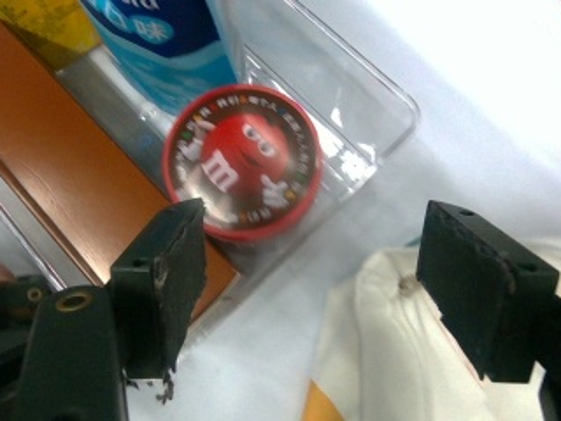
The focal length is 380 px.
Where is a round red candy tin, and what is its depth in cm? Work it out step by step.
Position in the image: (242, 151)
Opposite edges: (188, 107), (302, 215)
Apparent span = sqrt((302 - 188)^2 + (215 - 107)^2) = 157 px
Actual span ≈ 6.3 cm
Depth = focal length * actual span / apparent span = 380 * 6.3 / 157 = 15.2 cm
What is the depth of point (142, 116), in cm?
24.3
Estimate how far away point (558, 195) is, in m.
0.23
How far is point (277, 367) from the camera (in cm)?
21.2
